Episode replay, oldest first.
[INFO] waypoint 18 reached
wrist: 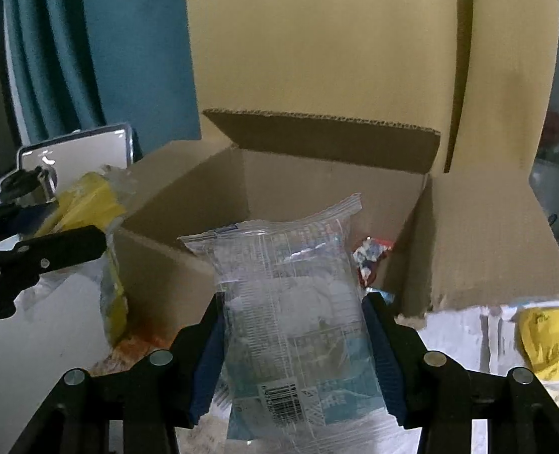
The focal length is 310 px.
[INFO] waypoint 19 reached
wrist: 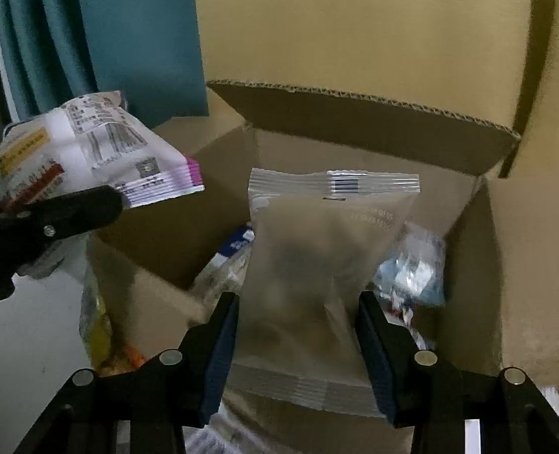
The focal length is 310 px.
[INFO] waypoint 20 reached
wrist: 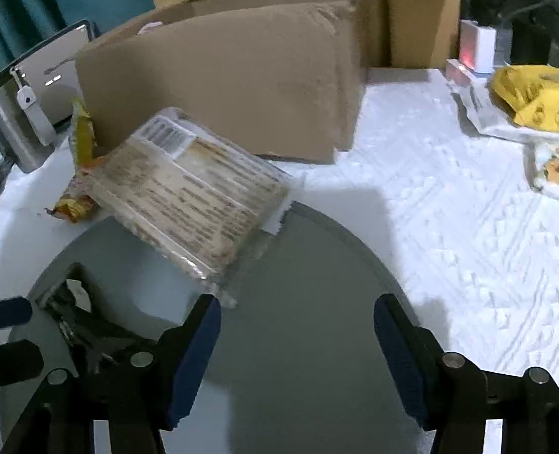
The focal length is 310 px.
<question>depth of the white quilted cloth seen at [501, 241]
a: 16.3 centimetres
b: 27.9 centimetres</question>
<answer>a</answer>
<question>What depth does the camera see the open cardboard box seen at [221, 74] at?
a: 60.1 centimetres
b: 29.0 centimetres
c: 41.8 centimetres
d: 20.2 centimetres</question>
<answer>d</answer>
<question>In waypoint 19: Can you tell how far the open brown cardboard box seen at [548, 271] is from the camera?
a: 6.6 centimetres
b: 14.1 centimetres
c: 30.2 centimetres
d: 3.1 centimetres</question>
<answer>b</answer>
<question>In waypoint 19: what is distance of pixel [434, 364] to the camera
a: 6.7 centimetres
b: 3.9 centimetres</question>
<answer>a</answer>
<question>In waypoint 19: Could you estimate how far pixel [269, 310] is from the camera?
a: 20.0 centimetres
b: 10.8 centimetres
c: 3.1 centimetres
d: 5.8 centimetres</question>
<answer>b</answer>
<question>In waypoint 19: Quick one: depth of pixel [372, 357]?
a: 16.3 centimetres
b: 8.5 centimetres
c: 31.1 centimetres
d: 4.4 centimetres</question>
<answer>b</answer>
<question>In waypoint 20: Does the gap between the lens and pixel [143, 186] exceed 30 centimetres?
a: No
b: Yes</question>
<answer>a</answer>
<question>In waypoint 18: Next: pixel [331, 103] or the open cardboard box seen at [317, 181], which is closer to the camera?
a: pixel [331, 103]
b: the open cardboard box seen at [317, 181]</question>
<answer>a</answer>
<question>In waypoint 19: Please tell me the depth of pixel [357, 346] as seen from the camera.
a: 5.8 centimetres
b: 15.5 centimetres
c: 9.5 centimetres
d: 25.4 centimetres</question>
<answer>c</answer>
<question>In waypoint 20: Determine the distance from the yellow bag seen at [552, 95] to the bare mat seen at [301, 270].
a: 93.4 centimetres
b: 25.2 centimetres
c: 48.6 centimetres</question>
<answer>b</answer>
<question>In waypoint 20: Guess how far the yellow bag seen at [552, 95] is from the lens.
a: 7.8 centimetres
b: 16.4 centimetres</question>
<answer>b</answer>
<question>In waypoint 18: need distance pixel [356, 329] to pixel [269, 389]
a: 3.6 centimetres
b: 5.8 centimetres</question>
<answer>a</answer>
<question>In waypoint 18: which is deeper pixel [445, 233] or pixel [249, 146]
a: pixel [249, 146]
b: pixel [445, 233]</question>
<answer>a</answer>
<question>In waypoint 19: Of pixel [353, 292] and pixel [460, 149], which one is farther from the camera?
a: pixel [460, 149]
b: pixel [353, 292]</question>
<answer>a</answer>
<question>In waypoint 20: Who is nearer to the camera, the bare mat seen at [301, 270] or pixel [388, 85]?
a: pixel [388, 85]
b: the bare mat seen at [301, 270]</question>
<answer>b</answer>
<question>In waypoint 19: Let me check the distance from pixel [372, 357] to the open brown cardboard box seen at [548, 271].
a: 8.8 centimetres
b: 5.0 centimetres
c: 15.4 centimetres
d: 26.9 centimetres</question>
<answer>c</answer>
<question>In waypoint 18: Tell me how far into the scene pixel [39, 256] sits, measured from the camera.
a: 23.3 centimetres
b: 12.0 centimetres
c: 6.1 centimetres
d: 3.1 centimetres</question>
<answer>b</answer>
